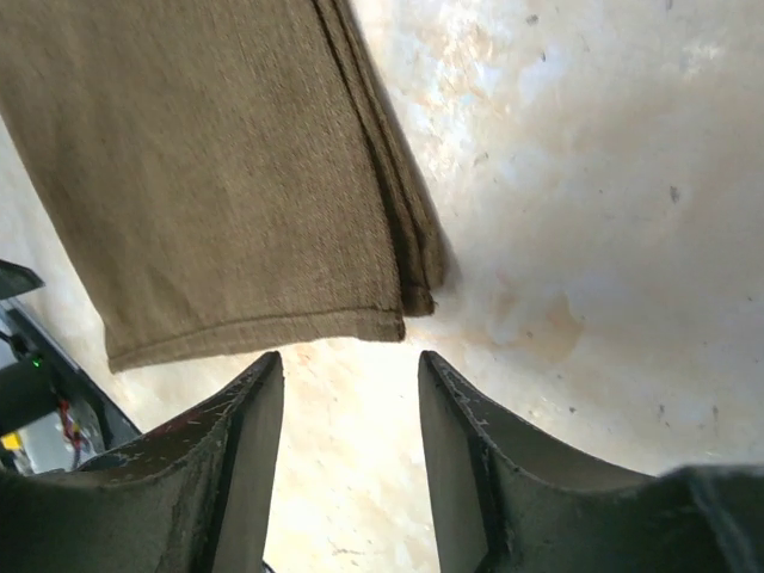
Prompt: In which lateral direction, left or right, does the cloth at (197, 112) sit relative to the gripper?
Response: left

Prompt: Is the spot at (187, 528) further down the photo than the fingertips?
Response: yes

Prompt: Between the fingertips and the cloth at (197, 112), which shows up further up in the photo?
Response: the cloth at (197, 112)

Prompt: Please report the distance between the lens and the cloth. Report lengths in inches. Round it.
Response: 8

